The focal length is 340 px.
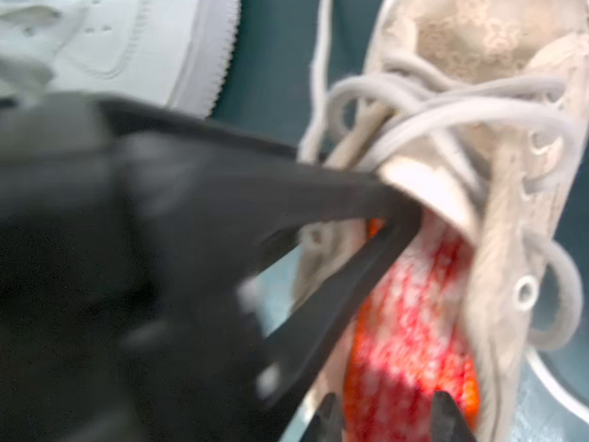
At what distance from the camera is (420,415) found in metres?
0.10

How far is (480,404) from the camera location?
9.3 cm

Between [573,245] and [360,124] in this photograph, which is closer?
[360,124]

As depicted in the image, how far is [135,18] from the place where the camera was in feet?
0.62

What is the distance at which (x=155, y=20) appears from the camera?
19.2 cm

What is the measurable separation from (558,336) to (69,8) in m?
0.27

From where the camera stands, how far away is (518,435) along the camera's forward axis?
14.5 centimetres

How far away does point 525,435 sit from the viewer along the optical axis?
143 millimetres

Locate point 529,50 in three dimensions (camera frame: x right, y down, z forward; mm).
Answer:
(93, -63, 119)

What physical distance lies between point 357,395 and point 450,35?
13.8cm

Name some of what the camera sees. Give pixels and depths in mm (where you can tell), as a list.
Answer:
- beige shoe (490,1): 127 mm
- insole (408,345)

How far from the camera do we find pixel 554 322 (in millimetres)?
134

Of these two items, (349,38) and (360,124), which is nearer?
(360,124)

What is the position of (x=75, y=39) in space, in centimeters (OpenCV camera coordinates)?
(-10.0, -8.0, 19.0)

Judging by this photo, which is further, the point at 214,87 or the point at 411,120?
the point at 214,87

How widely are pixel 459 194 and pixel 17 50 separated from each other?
20.8cm

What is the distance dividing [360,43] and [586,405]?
0.668ft

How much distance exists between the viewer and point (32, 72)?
0.615ft
